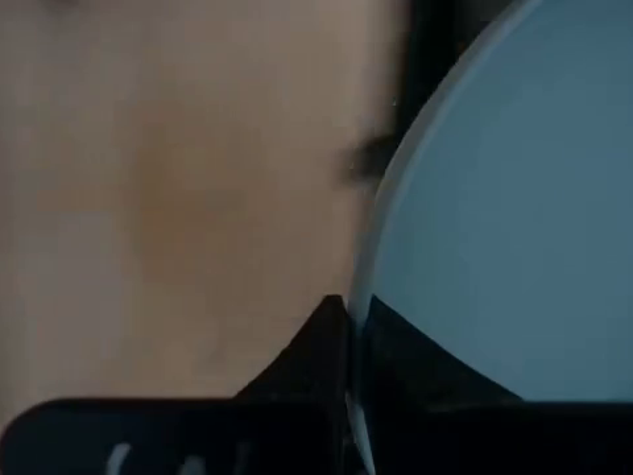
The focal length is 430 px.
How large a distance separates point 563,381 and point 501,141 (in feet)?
0.265

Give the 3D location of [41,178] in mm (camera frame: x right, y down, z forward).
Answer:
(-101, -22, 155)

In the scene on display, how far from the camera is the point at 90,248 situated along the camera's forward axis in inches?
6.68

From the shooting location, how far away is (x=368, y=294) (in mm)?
97

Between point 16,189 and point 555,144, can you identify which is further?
point 16,189

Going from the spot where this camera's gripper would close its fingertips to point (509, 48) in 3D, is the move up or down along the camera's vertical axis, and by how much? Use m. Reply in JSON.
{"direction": "up", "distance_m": 0.064}

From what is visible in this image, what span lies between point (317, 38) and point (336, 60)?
0.016 meters

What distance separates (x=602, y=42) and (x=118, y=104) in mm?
160

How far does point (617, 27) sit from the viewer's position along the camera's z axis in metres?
0.108

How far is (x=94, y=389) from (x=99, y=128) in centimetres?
11.0

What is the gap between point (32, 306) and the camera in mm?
161

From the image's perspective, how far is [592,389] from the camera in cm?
13.8

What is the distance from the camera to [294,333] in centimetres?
24.4

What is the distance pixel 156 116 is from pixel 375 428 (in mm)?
150

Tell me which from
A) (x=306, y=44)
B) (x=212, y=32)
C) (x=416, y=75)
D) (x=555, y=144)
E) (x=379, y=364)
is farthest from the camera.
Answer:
(x=416, y=75)

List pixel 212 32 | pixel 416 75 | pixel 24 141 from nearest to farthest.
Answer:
1. pixel 24 141
2. pixel 212 32
3. pixel 416 75

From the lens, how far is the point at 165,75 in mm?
174

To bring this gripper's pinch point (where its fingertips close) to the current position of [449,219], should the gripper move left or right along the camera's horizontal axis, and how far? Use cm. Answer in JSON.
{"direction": "right", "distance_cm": 2.4}

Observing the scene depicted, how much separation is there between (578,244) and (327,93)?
14.9cm

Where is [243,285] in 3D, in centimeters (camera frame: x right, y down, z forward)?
(-3.7, 2.5, 21.8)

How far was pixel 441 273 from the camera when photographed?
11.1 cm

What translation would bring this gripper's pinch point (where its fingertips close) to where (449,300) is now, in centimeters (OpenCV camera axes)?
(2.6, -0.3, 0.4)

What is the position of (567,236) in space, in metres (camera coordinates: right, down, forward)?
(0.071, 0.000, 0.121)

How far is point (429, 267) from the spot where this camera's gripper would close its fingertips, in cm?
2.3

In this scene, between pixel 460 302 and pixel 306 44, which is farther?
pixel 306 44

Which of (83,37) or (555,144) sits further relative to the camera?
(83,37)

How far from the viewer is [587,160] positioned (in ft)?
0.381
